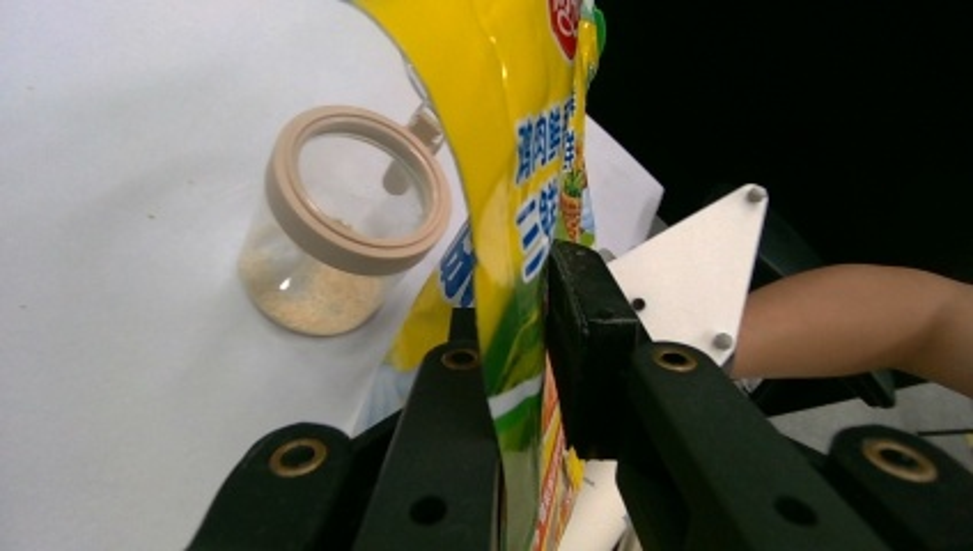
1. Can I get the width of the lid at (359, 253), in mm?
About 77mm.
